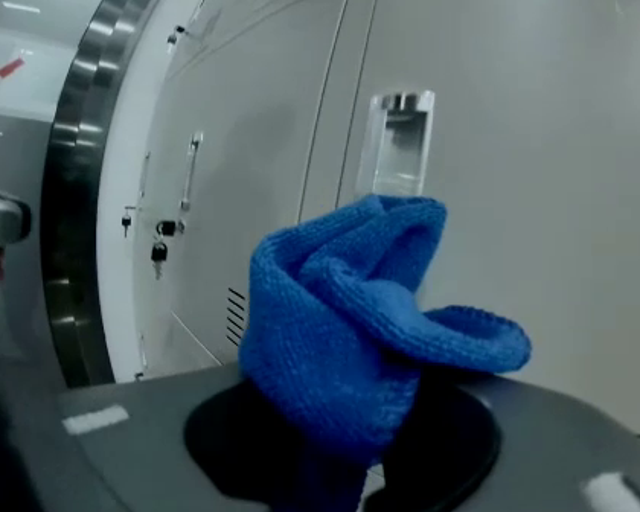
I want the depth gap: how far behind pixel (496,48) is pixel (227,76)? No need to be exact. Around 17 cm, I think.
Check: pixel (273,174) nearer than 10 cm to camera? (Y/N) N.
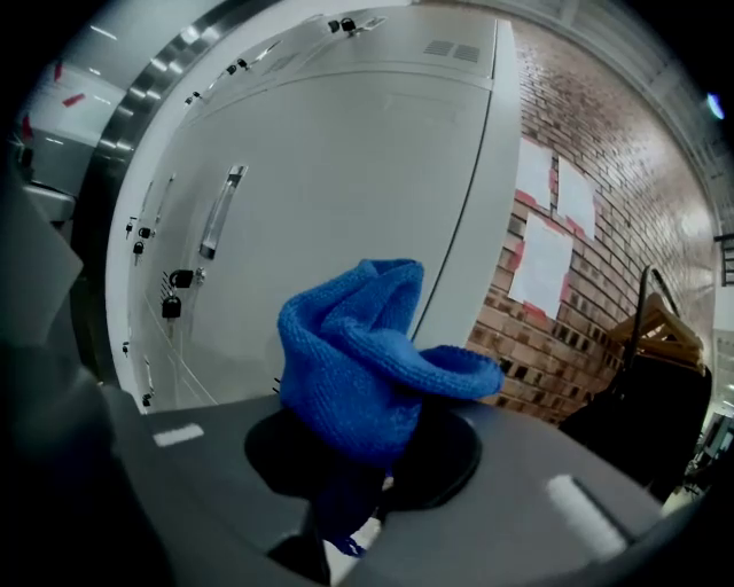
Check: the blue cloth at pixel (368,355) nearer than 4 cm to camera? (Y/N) N.
